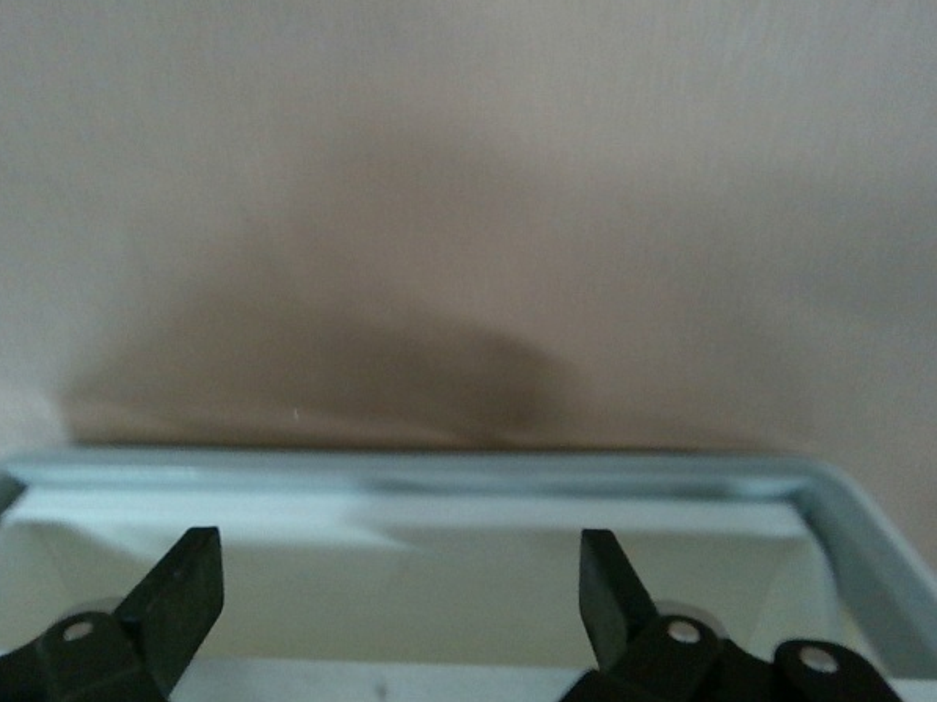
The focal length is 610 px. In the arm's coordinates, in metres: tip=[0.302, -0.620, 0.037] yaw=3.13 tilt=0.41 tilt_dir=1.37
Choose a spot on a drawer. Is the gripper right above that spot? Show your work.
Drawer: at (402, 492)
Going straight down, the gripper lands at: (414, 485)
Error right in the image ~ -0.004 m
Error up in the image ~ -0.002 m
Image right, in the arm's axes = (cos(yaw), sin(yaw)) = (cos(3.13), sin(3.13)) = (-1.000, 0.012)
Image up, in the arm's axes = (-sin(yaw), cos(yaw)) = (-0.012, -1.000)
Move = error right * image right + error up * image up = -0.004 * (-1.000, 0.012) + (-0.002) * (-0.012, -1.000) = (0.004, 0.002) m
Target = tip + move = (0.302, -0.620) + (0.004, 0.002) = (0.306, -0.618) m
Length of the move = sqrt(0.004**2 + 0.002**2) = 0.004 m
Lined up (within 0.02 m)? 0.004 < 0.02, so yes
